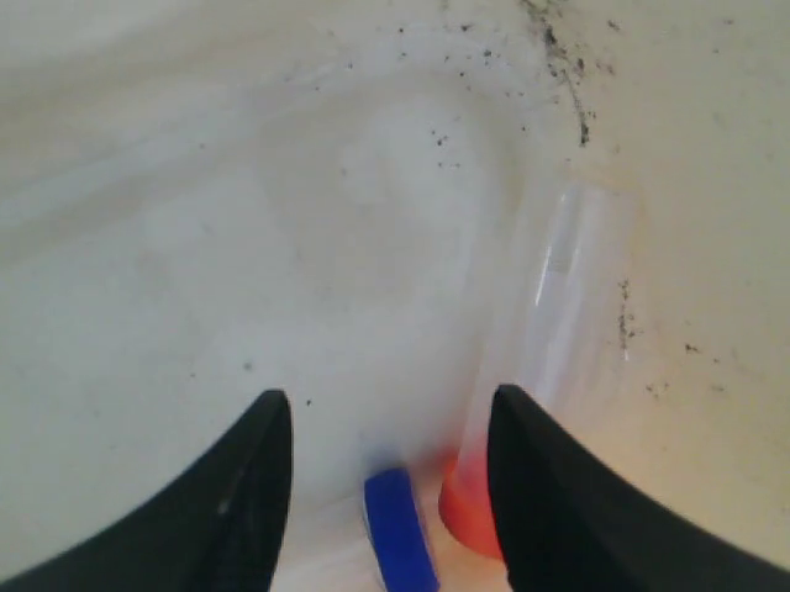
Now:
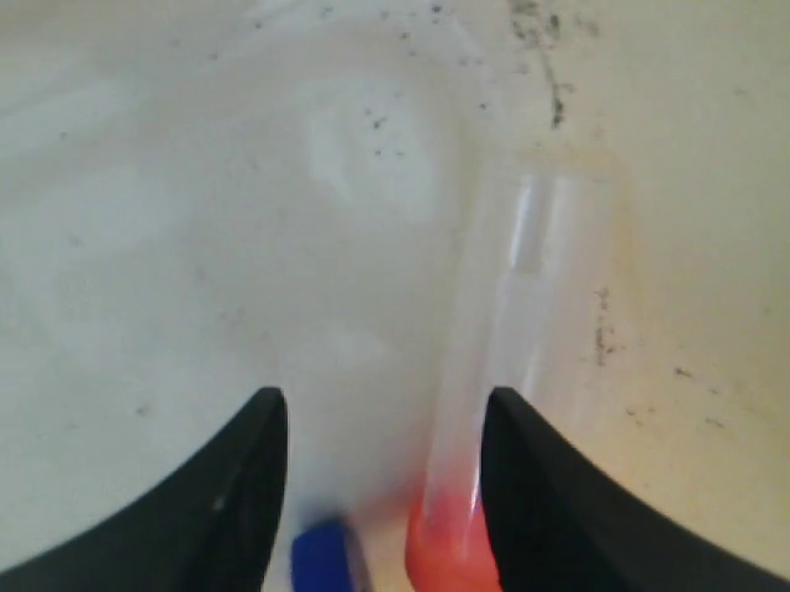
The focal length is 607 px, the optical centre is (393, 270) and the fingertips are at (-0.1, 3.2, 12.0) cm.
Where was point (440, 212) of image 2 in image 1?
[488, 214]
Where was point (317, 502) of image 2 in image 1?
[380, 450]
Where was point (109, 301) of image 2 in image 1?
[226, 275]
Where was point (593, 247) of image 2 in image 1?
[610, 247]
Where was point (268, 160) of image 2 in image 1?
[353, 169]
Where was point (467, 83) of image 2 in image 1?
[511, 110]
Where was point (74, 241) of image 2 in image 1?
[203, 226]
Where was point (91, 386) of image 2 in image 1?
[209, 343]
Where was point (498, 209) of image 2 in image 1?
[535, 212]
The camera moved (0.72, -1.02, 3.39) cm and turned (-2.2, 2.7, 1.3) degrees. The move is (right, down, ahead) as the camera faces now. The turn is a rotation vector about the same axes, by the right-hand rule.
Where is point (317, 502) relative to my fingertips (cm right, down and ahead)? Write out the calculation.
Match in image 1: (380, 450)
Lens distortion: small
Without the rotation = (380, 450) rotated by (2.2, -2.7, -1.3) degrees = (355, 426)
Disparity in y = 426 - 502 = -76 px
Pixels from centre = 426 - 270 = 156 px
Depth = (focal length * move down - pixels from centre * move ahead) / disparity = (607 * (-1.02) - 156 * 3.39) / (-76) = (-619.14 - 528.84) / (-76) = -1147.98 / (-76) = 15.1 cm
Right of the camera = (x - centre x) * depth / focal length = (317 - 393) * 15.1 / 607 = -1.9 cm
Down from the camera = (y - centre y) * depth / focal length = (502 - 270) * 15.1 / 607 = 5.8 cm
From the fingertips = (right, down, depth) - fingertips = (-1.9, 5.8, 15.1) - (-0.1, 3.2, 12.0) = (-1.8, 2.6, 3.1) cm
Between the fingers? no
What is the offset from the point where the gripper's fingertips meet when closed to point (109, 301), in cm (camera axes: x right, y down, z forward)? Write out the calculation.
Match in image 1: (226, 275)
Lens distortion: small
Without the rotation = (226, 275) rotated by (2.2, -2.7, -1.3) degrees = (195, 256)
Disparity in x = 195 - 109 = 86 px
Pixels from centre = 195 - 393 = -198 px
Depth = (focal length * move right - pixels from centre * move ahead) / disparity = (607 * 0.72 - (-198) * 3.39) / 86 = (437.04 - (-671.22)) / 86 = 1108.26 / 86 = 12.9 cm
Right of the camera = (x - centre x) * depth / focal length = (109 - 393) * 12.9 / 607 = -6.0 cm
Down from the camera = (y - centre y) * depth / focal length = (301 - 270) * 12.9 / 607 = 0.7 cm
From the fingertips = (right, down, depth) - fingertips = (-6.0, 0.7, 12.9) - (-0.1, 3.2, 12.0) = (-5.9, -2.5, 0.9) cm
Between the fingers? no
